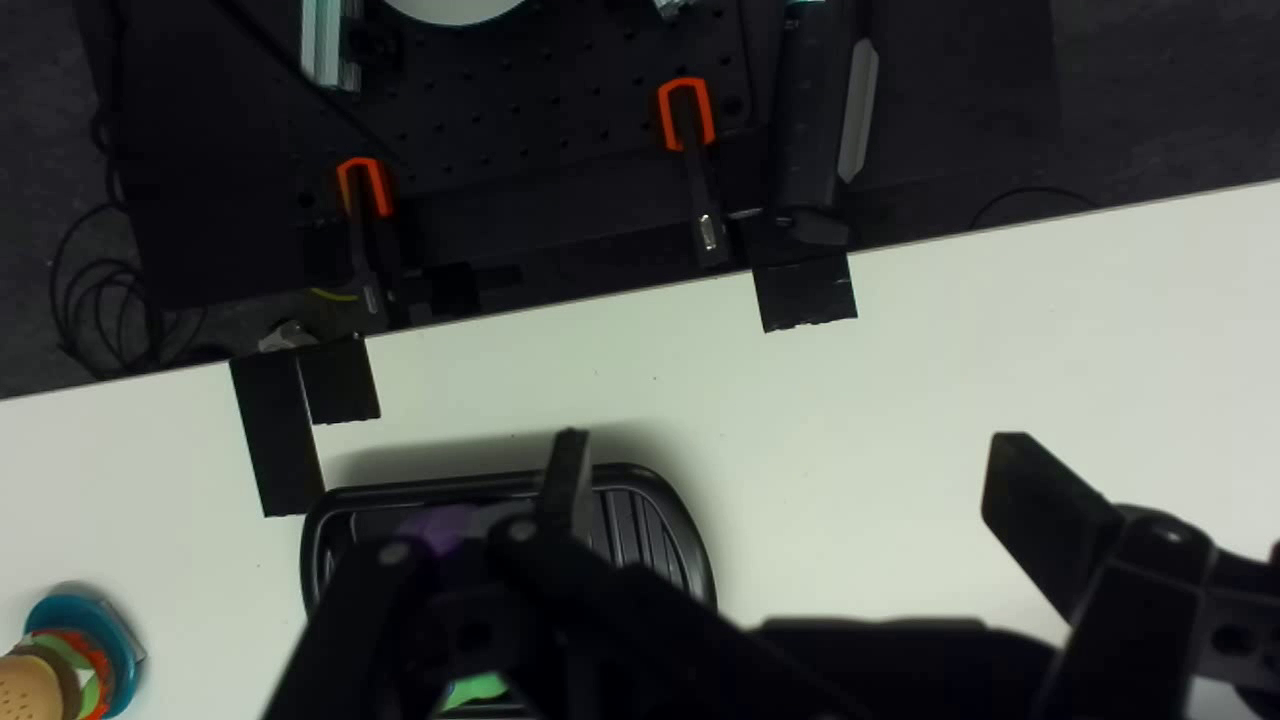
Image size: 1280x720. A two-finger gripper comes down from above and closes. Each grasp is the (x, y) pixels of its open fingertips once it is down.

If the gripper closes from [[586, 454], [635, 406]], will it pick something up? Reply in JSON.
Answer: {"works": false, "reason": "slips"}

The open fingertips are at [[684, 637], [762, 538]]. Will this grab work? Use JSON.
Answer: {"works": false, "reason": "slips"}

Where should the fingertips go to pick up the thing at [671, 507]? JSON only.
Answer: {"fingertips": [[645, 528], [707, 485]]}

